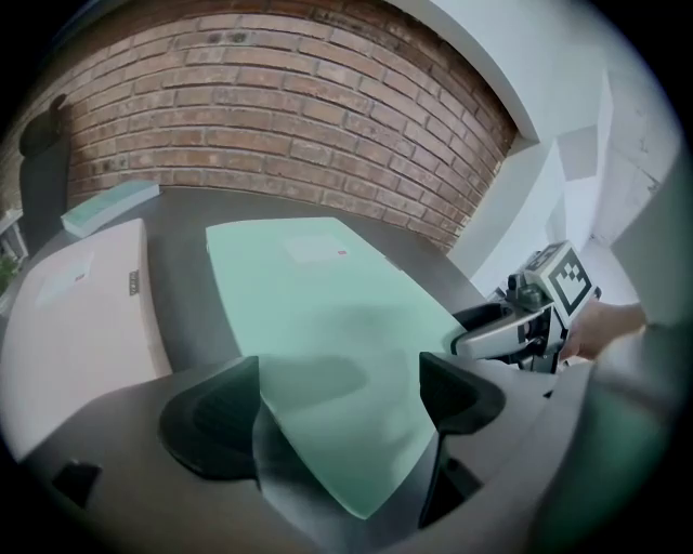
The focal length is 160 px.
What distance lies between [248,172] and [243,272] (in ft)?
1.421

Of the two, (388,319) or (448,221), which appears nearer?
(388,319)

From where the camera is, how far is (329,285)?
146mm

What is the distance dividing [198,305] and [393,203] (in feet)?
2.029

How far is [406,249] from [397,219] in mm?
201

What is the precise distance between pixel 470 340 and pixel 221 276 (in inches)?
9.13

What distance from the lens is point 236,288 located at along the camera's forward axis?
12.2cm

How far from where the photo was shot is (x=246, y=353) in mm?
97

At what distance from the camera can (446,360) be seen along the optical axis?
0.224 ft

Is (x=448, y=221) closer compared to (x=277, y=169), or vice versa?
(x=277, y=169)

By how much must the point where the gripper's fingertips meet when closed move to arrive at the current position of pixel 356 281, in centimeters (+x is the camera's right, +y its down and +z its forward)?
(0.6, -5.0, 4.6)

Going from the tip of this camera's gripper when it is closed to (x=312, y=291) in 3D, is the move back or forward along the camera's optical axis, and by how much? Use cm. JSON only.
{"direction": "forward", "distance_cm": 2.7}

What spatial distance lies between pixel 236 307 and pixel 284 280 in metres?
0.045

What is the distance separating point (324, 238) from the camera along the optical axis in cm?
19.4

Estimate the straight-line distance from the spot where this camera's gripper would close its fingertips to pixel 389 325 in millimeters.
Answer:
44

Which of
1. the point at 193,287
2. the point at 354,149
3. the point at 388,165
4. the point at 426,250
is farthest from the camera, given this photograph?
the point at 426,250

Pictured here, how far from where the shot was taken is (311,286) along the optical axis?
0.459 feet

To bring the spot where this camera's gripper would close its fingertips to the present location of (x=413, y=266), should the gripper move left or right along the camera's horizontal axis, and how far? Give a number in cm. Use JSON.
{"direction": "right", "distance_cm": 17.0}

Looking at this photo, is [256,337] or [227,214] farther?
[227,214]

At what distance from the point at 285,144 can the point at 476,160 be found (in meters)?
0.730

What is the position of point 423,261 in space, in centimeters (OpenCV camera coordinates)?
(23.7, -4.9, 44.7)

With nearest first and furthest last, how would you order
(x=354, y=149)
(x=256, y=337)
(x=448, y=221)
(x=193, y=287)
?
1. (x=256, y=337)
2. (x=193, y=287)
3. (x=354, y=149)
4. (x=448, y=221)

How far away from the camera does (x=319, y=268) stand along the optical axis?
0.505 feet

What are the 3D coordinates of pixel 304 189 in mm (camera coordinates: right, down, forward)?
(-116, -273, 463)

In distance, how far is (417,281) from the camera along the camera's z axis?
342 millimetres

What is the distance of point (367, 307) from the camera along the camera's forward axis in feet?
0.465

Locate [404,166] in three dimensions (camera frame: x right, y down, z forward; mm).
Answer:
(208, -376, 467)
